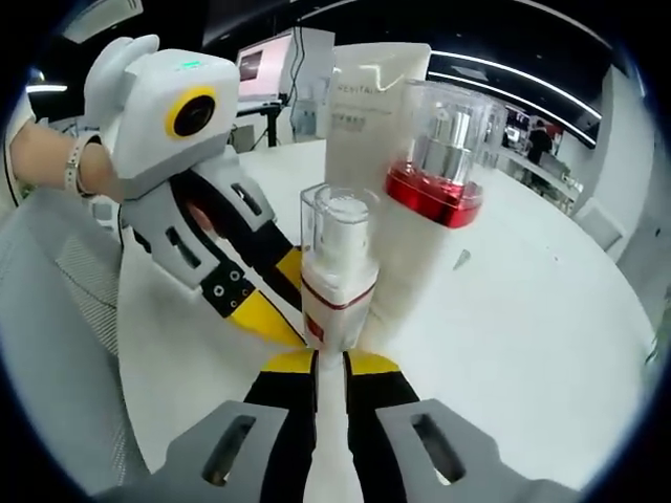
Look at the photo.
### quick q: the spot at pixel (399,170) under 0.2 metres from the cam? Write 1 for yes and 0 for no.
1

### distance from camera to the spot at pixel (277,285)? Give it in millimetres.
Its depth is about 139 millimetres.

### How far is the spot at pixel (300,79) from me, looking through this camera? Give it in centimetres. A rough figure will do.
It's roughly 323 centimetres from the lens.

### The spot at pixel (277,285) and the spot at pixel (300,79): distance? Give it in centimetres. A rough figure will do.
Approximately 456 centimetres.

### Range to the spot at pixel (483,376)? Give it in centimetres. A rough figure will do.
13 centimetres from the camera.

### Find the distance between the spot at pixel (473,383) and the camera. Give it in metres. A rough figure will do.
It's about 0.13 metres away.

